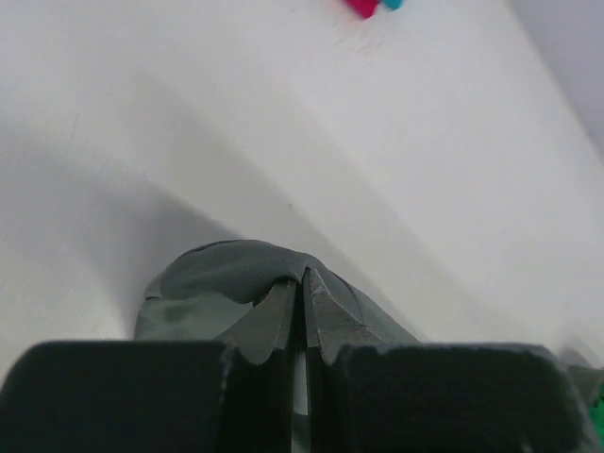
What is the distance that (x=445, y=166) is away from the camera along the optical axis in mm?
459

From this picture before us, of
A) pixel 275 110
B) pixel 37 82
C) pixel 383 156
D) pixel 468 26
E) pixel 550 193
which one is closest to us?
pixel 37 82

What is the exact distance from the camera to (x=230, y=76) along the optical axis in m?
0.32

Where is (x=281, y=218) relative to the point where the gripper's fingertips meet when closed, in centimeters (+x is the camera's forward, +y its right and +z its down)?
(20.2, -1.5, -3.5)

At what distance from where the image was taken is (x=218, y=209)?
1.058 feet

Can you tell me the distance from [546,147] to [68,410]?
697 mm

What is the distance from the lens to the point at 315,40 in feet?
1.20

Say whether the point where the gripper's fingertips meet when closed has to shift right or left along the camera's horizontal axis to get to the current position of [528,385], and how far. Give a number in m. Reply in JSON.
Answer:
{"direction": "right", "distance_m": 0.021}

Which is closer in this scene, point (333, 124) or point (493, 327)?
point (333, 124)

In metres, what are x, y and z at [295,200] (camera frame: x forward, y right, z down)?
(0.358, -0.004, -0.035)

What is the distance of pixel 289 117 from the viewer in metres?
0.35

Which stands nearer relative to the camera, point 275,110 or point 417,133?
point 275,110

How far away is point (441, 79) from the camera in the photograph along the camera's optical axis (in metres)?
0.45

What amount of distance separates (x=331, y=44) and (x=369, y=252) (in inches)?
8.68

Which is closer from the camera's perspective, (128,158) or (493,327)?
(128,158)

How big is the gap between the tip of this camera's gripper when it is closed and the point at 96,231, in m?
0.20

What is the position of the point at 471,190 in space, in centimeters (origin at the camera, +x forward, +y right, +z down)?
(48.5, 22.8, -6.3)

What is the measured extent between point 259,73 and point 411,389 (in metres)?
0.35

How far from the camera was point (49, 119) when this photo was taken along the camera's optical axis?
26.2 cm

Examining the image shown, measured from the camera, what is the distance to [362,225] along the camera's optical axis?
1.307 feet

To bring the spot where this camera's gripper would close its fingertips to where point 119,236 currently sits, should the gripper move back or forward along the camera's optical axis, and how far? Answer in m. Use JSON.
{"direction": "forward", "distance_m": 0.135}

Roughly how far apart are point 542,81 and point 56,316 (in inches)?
27.29

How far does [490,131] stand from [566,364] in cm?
43.4

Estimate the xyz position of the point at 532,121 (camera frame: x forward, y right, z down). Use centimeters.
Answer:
(55.1, 35.5, -17.7)

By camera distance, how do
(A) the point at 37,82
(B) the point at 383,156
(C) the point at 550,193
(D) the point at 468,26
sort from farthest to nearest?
(C) the point at 550,193, (D) the point at 468,26, (B) the point at 383,156, (A) the point at 37,82

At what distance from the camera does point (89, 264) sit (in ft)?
0.90

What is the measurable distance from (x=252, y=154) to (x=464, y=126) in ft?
0.99
